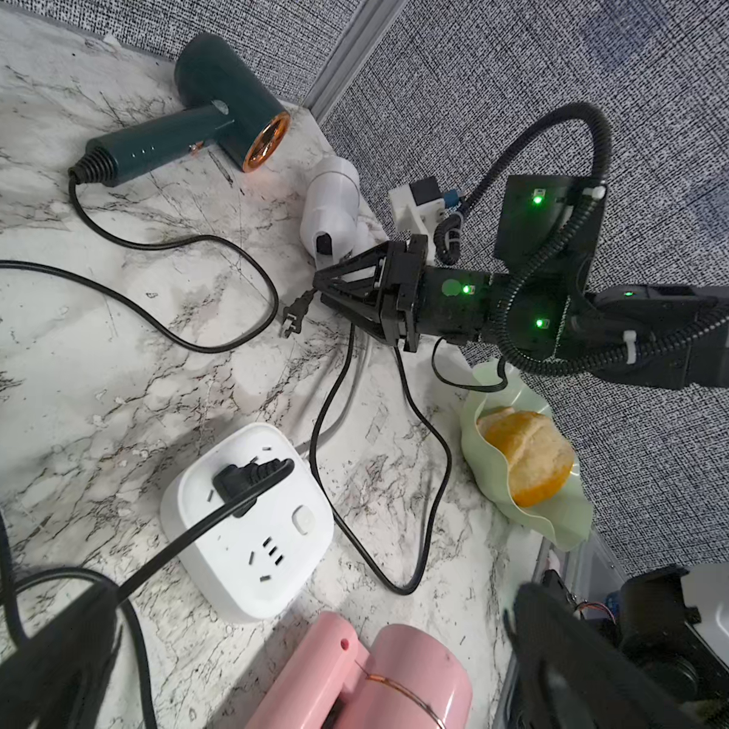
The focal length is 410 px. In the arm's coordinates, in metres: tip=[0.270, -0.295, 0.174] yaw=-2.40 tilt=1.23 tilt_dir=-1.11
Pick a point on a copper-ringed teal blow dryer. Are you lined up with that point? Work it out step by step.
Copper-ringed teal blow dryer: at (216, 119)
Spot straight below the gripper: (100, 656)
Gap right in the image ≈ -0.028 m (measured in the arm's xy plane; from this camera angle, the point appears right of the landing spot)
Gap up in the image ≈ 0.404 m
Image right, in the arm's axes = (cos(yaw), sin(yaw)) = (cos(-2.40), sin(-2.40)) = (-0.737, -0.675)
Image up, in the arm's axes = (-sin(yaw), cos(yaw)) = (0.675, -0.737)
Move = gap right × image right + gap up × image up = -0.028 × (-0.737, -0.675) + 0.404 × (0.675, -0.737) = (0.293, -0.279) m
New position = tip + move = (0.270, -0.295) + (0.293, -0.279) = (0.563, -0.574) m
Length of the move = √(0.293² + (-0.279)²) = 0.405 m
Lined up (within 0.02 m)? 0.405 ≥ 0.02, so no
